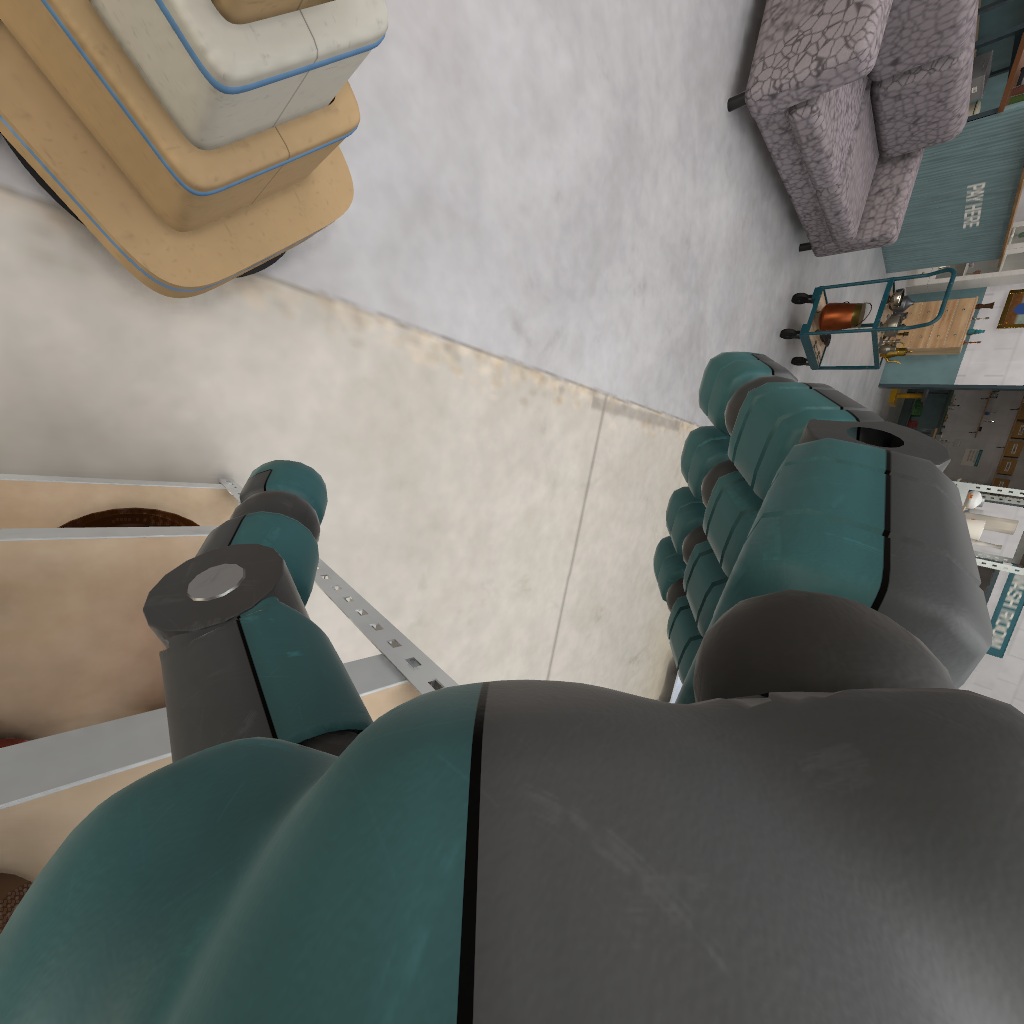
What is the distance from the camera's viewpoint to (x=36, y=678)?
1.858ft

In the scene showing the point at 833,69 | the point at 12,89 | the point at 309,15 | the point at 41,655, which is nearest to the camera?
the point at 309,15

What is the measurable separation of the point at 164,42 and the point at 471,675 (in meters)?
1.982

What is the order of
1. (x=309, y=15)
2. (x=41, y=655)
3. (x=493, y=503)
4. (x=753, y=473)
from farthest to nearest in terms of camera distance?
(x=493, y=503) → (x=41, y=655) → (x=309, y=15) → (x=753, y=473)

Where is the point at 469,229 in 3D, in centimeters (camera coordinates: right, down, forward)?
(-14.5, -96.5, 139.5)

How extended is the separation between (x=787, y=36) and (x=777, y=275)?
1.564 meters

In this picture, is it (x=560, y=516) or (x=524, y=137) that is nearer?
(x=524, y=137)

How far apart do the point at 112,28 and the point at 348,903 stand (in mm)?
914

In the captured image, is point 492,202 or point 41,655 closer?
point 41,655

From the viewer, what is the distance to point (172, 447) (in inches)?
39.50

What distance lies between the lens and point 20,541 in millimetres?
526

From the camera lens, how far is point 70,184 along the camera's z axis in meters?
0.682

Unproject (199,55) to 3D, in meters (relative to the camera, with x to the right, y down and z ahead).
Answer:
(-0.331, -0.484, 0.433)

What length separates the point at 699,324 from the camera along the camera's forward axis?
8.579 feet

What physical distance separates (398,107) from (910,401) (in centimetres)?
1520.9

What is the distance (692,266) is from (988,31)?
711.2 centimetres

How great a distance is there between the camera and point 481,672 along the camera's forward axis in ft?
6.505

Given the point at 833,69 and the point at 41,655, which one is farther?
the point at 833,69

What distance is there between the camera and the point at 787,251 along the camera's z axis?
3.298 meters

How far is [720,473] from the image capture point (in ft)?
0.457

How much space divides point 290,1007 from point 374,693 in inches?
14.84

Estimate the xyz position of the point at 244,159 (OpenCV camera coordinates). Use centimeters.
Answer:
(-40.3, -53.1, 61.6)

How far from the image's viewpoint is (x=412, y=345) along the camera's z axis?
135.6cm
